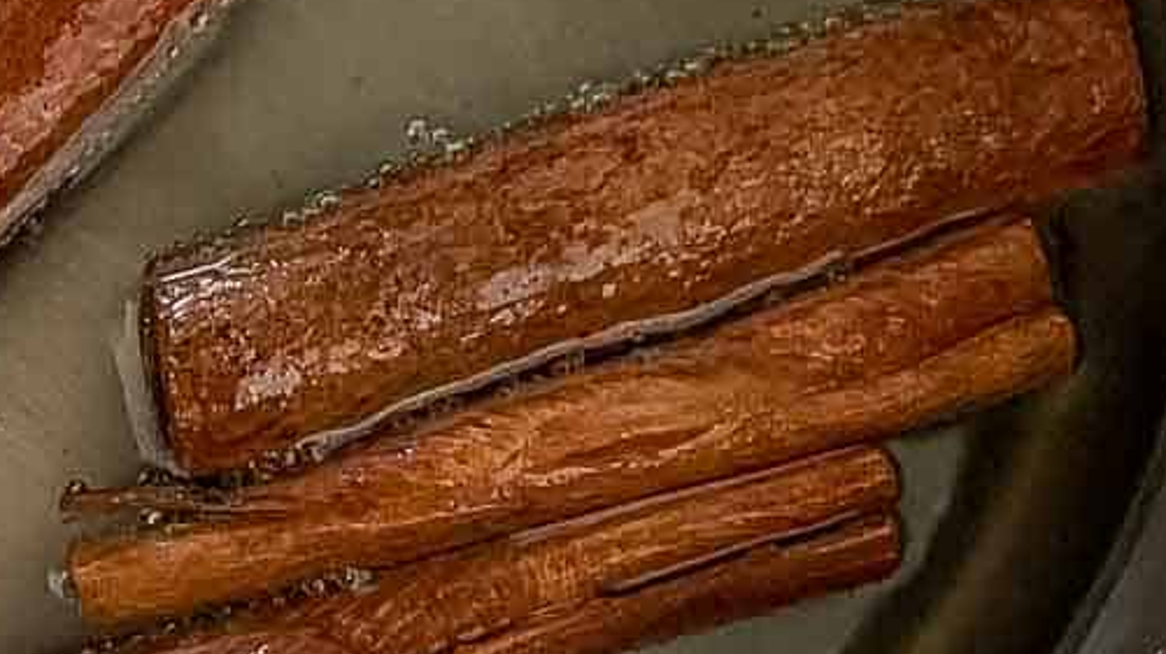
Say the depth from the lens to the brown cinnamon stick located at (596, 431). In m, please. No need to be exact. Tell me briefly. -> 0.29 m.
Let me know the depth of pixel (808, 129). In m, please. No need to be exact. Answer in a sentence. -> Pixel (808, 129) sits about 0.29 m away.
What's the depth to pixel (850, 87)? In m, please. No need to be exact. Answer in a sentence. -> It's 0.29 m away.
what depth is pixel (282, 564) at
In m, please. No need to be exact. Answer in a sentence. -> It's 0.29 m away.
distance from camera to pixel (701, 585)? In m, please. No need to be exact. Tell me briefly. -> Approximately 0.29 m.
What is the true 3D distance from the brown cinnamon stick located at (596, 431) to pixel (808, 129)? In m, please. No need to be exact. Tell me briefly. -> roughly 0.03 m
